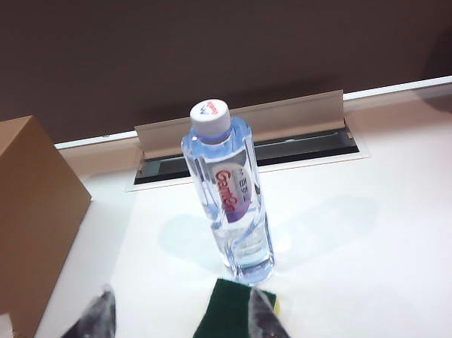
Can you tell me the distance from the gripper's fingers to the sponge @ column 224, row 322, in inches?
The gap is 11in.
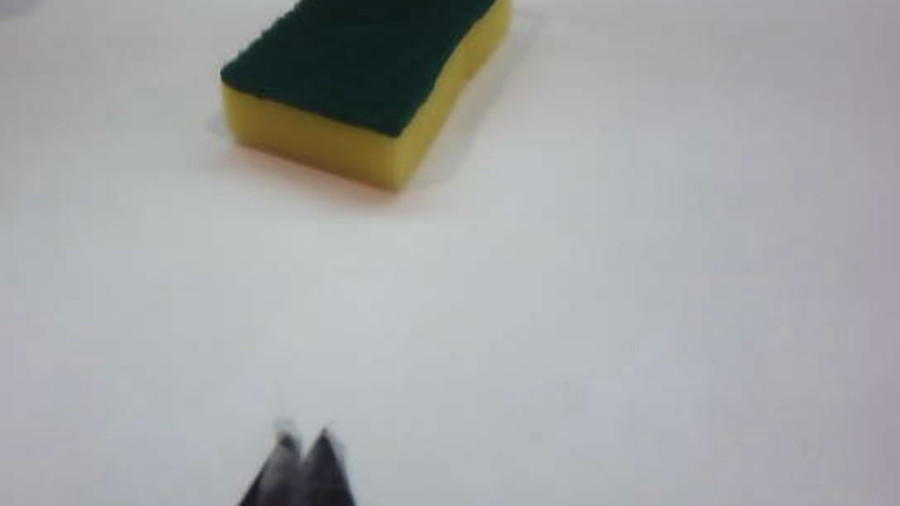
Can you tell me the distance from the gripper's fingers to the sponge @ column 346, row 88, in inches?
The gap is 6in.
